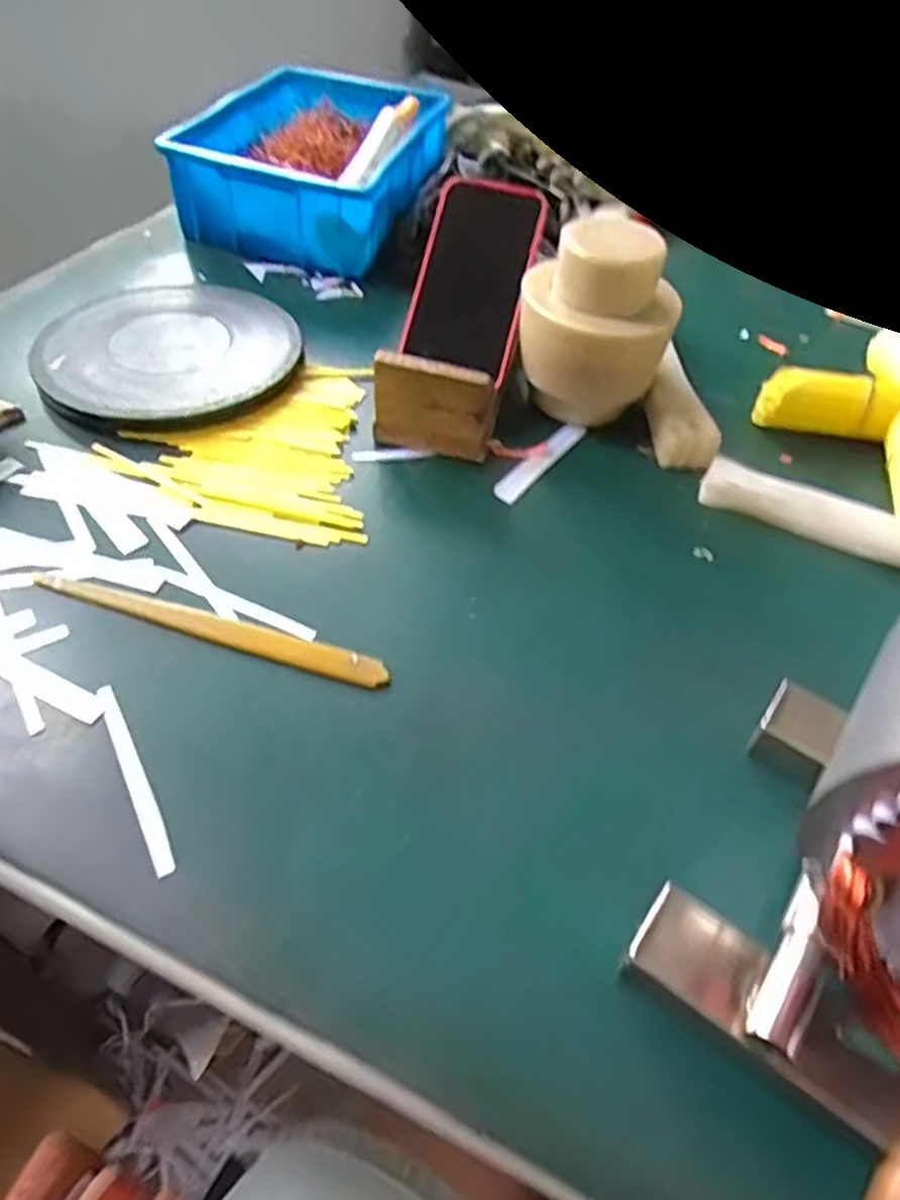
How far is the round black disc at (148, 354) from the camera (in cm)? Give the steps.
Endpoints: (29, 367), (303, 344)
True size ≈ 22.2 cm
Apparent size = √((303 − 29)² + (367 − 344)²) = 275 px
Focal length ≈ 760 px
Depth = focal length × true size ÷ apparent size = 760 × 22.2 ÷ 275 = 61.4 cm
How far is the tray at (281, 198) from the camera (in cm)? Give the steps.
Endpoints: (154, 144), (446, 144)
True size ≈ 30.5 cm
Apparent size = 446 − 154 = 292 px
Depth = focal length × true size ÷ apparent size = 760 × 30.5 ÷ 292 = 79.4 cm
